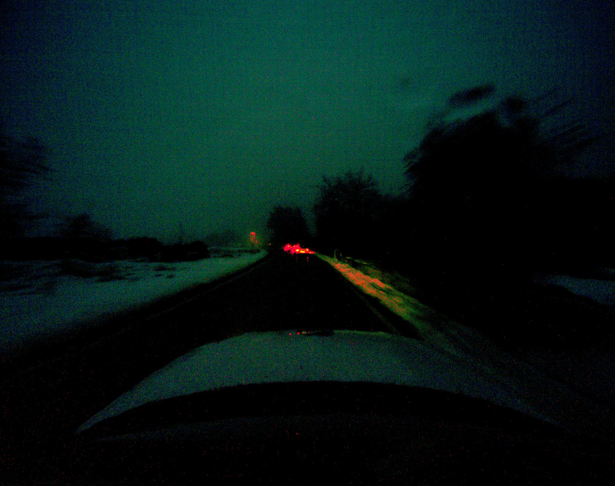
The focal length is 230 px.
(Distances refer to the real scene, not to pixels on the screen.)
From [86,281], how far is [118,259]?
11274 mm

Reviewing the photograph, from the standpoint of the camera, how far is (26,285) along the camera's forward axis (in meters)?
7.69

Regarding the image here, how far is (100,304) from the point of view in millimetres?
5548

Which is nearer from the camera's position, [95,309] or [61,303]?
[95,309]

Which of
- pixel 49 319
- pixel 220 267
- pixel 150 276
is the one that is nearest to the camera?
pixel 49 319

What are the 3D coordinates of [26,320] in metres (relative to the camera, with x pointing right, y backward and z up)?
(-5.82, -4.69, -1.58)

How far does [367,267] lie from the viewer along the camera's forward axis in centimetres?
1001

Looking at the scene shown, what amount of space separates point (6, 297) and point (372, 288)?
1036 centimetres

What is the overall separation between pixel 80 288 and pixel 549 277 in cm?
1601

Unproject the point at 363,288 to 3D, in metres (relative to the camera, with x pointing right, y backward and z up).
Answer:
(1.65, -7.28, -1.48)

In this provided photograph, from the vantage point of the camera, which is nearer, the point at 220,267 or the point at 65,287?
the point at 65,287

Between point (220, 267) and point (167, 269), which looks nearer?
point (167, 269)

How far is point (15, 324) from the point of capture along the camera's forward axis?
4.50 meters

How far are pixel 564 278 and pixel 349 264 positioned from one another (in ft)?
28.9

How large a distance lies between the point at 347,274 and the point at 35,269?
676 inches

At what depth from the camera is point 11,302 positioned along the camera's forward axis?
5.88m

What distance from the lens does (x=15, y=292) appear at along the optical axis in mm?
7237

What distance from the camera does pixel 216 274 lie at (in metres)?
11.2

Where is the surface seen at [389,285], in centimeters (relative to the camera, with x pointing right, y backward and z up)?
(247, -734, -137)

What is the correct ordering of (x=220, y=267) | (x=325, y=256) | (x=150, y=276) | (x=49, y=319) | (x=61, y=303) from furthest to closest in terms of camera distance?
(x=325, y=256) > (x=220, y=267) > (x=150, y=276) > (x=61, y=303) > (x=49, y=319)

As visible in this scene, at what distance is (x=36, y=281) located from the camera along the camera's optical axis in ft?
28.4

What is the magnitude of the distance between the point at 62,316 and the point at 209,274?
21.2ft

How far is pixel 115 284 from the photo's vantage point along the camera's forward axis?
340 inches
